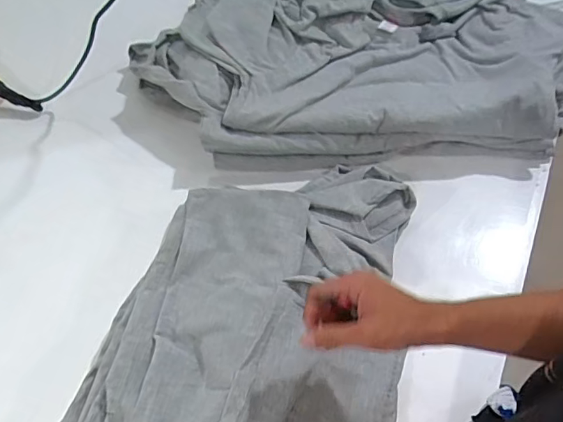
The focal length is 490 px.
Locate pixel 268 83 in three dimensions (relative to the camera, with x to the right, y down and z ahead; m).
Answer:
(-0.020, -0.206, 0.792)

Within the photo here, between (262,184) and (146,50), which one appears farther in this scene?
(146,50)

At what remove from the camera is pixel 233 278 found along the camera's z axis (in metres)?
0.623

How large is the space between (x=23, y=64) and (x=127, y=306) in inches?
25.75

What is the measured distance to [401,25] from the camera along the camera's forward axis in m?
0.831

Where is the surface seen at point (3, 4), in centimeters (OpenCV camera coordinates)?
(-55.2, -41.2, 102.2)

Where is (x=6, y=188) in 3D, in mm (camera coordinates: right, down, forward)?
(-451, -38, 843)

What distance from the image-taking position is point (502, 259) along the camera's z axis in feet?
2.253

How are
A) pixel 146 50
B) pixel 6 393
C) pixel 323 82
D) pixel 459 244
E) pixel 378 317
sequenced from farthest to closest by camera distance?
pixel 146 50 > pixel 323 82 > pixel 459 244 > pixel 6 393 > pixel 378 317

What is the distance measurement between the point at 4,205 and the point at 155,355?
1.434ft

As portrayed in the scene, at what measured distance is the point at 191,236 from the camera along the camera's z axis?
0.661 meters

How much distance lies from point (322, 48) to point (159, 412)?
613 millimetres

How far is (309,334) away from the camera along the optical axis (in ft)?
1.518

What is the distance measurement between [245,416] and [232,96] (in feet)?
1.603

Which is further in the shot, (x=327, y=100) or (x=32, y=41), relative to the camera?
(x=32, y=41)

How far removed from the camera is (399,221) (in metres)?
0.702

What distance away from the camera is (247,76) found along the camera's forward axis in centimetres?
79.6

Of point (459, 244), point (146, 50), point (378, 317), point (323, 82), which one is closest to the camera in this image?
point (378, 317)

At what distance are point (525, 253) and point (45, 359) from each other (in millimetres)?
673

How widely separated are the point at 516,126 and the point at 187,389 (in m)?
0.607

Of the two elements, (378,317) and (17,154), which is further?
(17,154)

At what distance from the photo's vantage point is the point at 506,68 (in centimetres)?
74.8

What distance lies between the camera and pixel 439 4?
83.2 cm
